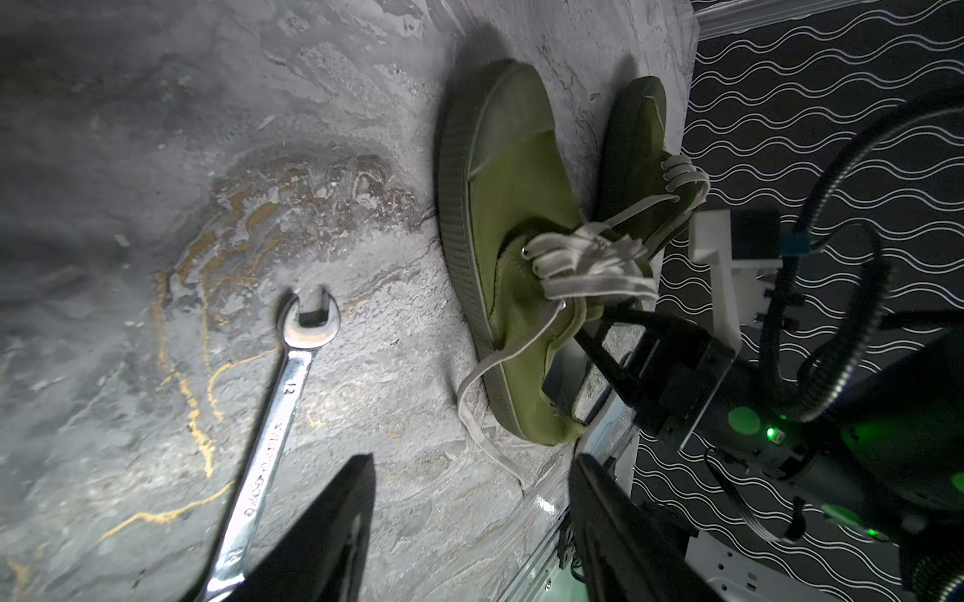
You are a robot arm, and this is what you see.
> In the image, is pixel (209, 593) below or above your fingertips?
below
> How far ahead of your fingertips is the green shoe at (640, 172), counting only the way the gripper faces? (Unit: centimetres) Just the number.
28.8
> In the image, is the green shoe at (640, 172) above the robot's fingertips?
yes
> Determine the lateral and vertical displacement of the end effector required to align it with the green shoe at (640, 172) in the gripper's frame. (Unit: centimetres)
right: 16.7, up: 3.0
